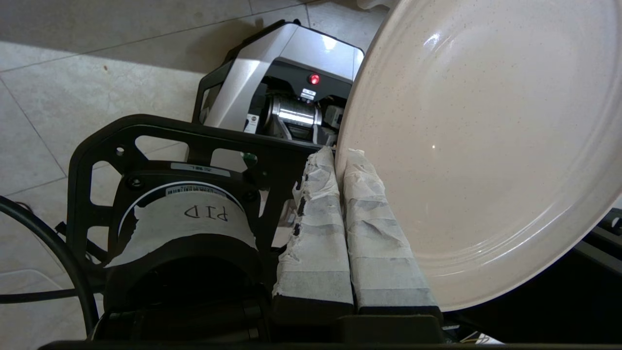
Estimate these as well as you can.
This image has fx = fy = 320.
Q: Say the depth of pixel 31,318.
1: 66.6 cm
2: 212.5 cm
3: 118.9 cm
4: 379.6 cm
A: 3
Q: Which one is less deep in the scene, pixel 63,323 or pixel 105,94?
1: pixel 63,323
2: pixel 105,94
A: 2
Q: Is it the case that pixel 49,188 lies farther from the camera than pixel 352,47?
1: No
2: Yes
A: 2
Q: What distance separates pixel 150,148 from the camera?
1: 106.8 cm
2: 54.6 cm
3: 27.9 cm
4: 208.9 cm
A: 1
